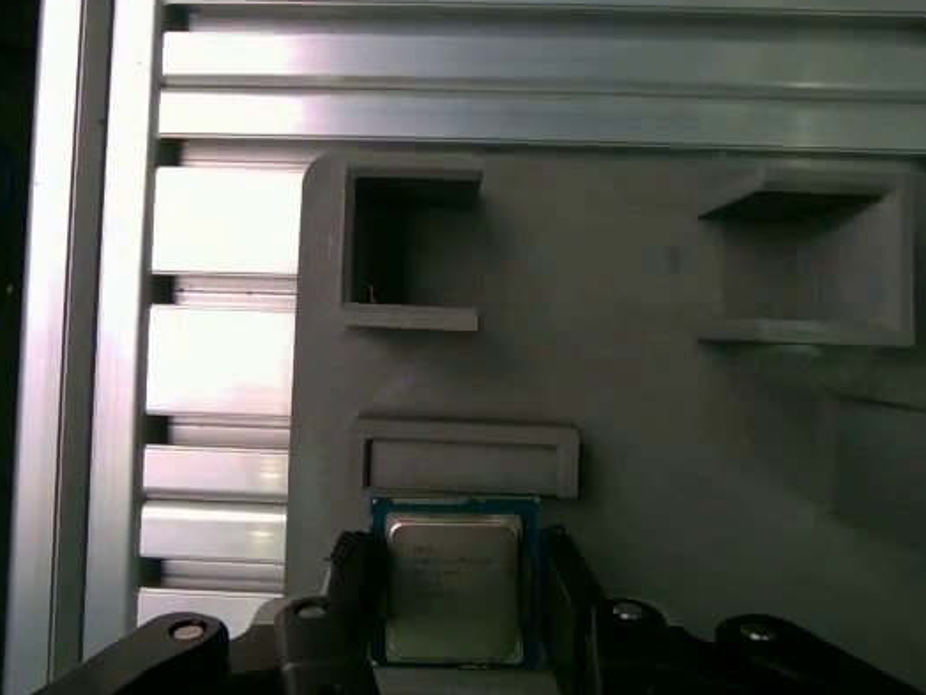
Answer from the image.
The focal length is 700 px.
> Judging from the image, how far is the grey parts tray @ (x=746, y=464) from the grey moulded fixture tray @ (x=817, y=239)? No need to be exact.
6 cm
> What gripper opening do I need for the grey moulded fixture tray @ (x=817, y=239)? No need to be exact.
5 cm
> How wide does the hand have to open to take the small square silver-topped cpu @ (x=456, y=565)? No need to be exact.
3 cm
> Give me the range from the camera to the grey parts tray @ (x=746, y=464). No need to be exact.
19 cm
